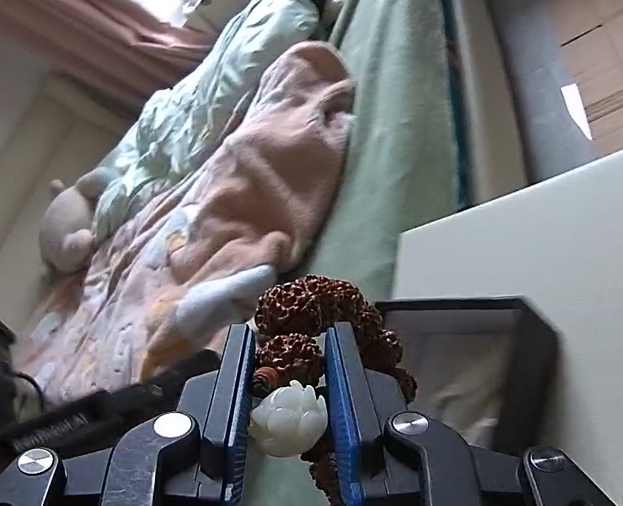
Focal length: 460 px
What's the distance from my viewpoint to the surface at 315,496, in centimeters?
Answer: 31.4
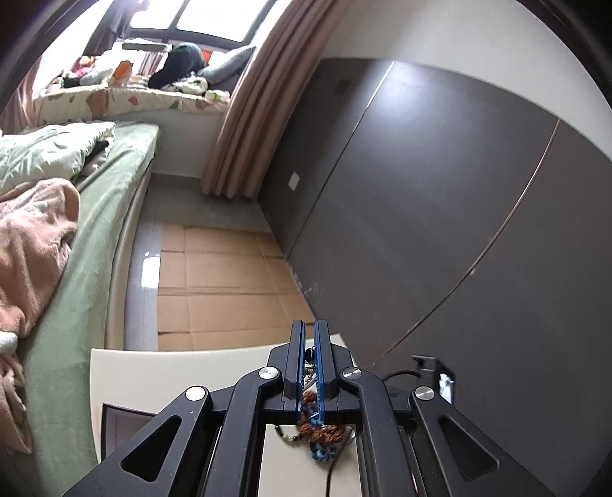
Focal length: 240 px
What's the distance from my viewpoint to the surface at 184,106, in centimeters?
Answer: 105.4
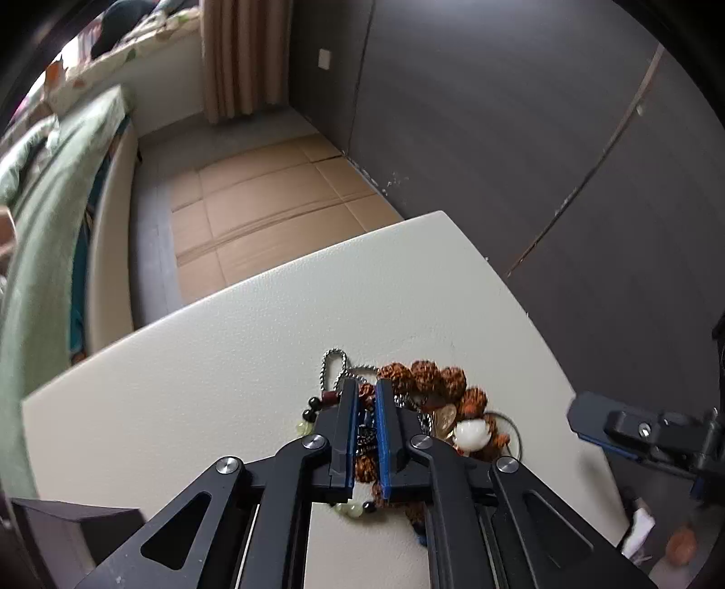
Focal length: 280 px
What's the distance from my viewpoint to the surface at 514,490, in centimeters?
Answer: 5.4
